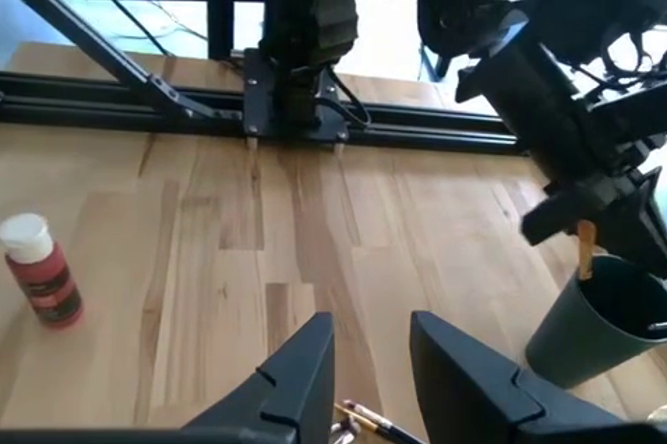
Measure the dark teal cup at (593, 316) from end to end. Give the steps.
Physical size: about 11.8 cm
Endpoints: (527, 348), (662, 285)
Size in pixels = sqrt((662 - 527)^2 + (348 - 285)^2) = 149 px
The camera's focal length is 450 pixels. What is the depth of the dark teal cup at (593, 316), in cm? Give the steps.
Distance from the camera = focal length * physical size / size in pixels = 450 * 11.8 / 149 = 35.6 cm
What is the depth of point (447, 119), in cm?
63.7
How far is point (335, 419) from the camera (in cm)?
34.6
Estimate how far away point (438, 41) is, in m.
0.342
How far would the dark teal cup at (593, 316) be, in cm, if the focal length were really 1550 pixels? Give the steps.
Distance from the camera = focal length * physical size / size in pixels = 1550 * 11.8 / 149 = 122.8 cm
